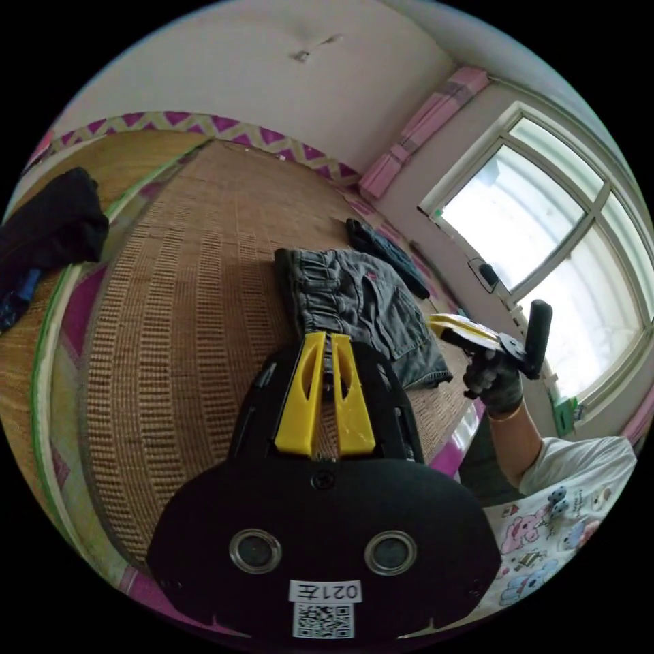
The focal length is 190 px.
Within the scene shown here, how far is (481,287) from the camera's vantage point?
113.0 cm

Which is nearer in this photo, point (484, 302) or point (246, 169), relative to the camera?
point (246, 169)

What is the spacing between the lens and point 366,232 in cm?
62.6

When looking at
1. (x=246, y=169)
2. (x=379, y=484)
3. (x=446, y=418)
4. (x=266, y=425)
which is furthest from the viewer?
(x=246, y=169)

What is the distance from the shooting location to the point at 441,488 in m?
0.042

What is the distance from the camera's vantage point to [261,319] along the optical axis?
265 millimetres

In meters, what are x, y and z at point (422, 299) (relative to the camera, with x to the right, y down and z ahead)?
(0.374, -0.137, 0.734)

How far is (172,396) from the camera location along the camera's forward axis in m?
0.150

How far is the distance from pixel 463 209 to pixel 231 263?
6.192 feet

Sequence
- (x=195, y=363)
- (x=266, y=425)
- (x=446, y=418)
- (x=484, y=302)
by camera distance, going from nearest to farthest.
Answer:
(x=266, y=425)
(x=195, y=363)
(x=446, y=418)
(x=484, y=302)

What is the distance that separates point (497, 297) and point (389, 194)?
1.357 meters

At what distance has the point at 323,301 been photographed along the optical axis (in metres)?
0.297

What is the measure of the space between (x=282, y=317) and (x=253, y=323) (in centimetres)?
4.8

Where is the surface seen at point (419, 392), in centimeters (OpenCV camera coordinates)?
(19.3, 12.9, 38.4)

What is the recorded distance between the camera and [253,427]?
6.6 cm

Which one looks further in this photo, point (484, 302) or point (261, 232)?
point (484, 302)

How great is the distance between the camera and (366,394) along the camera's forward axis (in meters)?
0.080

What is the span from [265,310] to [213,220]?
24.2 cm

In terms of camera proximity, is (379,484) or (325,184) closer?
(379,484)

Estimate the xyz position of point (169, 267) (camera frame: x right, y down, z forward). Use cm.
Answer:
(-23.7, -9.5, 21.2)

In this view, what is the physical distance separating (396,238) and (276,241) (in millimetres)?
1173

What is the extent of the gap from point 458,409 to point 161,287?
2.262 ft

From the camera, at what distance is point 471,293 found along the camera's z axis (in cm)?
117.9
